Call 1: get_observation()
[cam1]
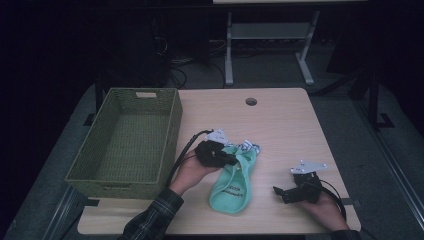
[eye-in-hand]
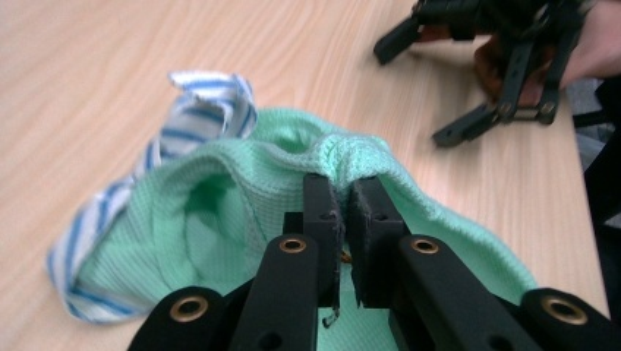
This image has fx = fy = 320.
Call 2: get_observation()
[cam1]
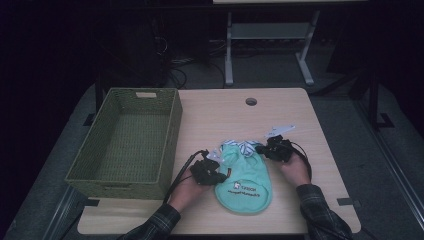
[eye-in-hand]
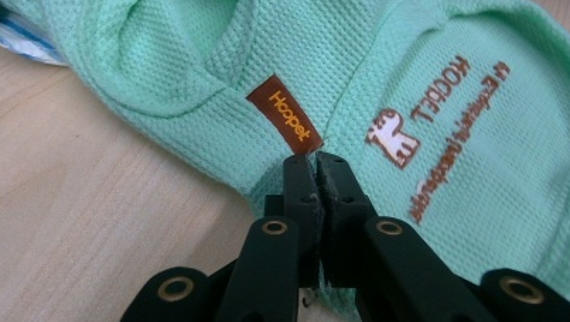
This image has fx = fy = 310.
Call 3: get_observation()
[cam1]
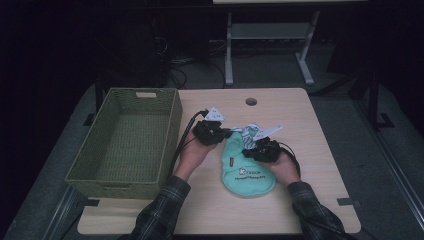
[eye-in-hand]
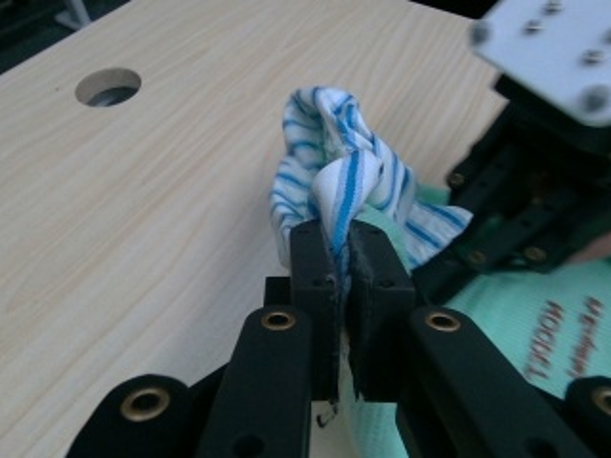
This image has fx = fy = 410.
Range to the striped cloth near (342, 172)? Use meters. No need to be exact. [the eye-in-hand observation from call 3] approximately 0.12 m
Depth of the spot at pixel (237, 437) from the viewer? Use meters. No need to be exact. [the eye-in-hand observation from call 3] approximately 0.05 m
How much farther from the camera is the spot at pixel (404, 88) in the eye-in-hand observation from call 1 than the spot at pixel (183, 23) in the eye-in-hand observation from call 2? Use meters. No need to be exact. 0.16 m
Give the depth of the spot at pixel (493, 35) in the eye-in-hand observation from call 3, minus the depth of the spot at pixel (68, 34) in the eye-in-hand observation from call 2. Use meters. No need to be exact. 0.05 m
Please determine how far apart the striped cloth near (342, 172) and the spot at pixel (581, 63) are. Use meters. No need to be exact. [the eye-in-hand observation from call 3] approximately 0.08 m
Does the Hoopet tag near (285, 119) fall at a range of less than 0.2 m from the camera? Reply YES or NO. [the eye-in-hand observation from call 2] YES
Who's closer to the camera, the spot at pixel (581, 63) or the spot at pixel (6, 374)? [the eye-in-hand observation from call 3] the spot at pixel (581, 63)
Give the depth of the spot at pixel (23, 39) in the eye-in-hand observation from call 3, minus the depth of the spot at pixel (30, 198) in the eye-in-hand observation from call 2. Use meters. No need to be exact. 1.43 m
